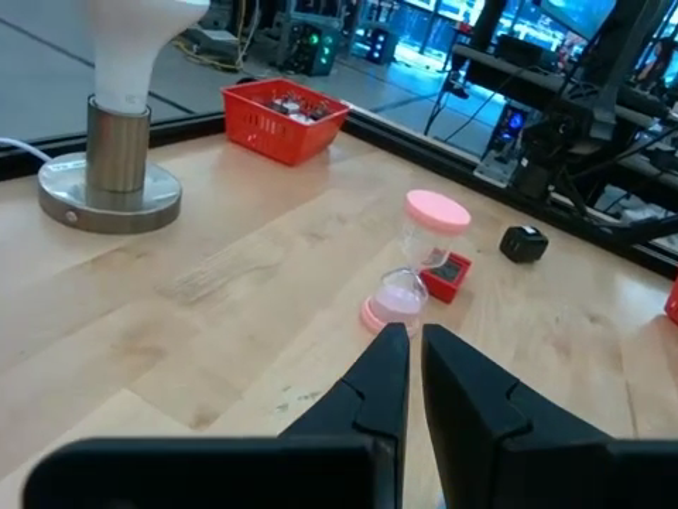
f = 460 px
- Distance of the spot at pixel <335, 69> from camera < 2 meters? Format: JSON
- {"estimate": false}
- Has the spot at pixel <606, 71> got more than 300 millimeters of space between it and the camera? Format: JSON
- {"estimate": true}
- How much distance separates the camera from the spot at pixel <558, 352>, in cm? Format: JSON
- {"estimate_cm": 36.3}
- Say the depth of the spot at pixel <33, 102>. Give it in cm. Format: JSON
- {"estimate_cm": 252.2}
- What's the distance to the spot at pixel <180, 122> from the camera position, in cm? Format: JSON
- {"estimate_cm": 50.7}
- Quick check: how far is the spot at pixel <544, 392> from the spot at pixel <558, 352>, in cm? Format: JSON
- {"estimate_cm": 6.0}
